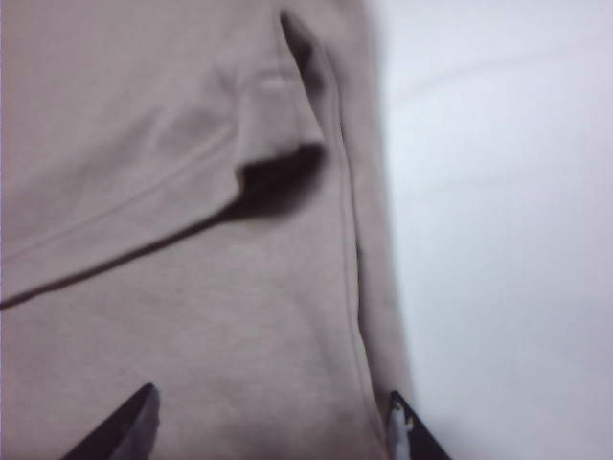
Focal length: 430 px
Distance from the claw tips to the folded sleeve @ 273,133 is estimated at 0.07 metres.
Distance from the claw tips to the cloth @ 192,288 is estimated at 0.07 metres.
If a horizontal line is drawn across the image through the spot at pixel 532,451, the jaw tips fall above it.
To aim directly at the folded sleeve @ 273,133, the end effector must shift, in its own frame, up.
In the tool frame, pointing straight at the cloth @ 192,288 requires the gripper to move down.
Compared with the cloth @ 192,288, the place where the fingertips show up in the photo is lower.
